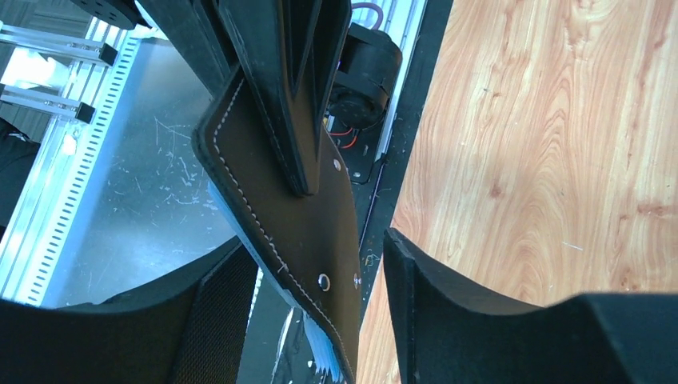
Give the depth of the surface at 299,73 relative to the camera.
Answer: roughly 0.112 m
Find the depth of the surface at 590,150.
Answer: roughly 0.416 m
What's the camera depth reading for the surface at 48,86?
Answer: roughly 0.618 m
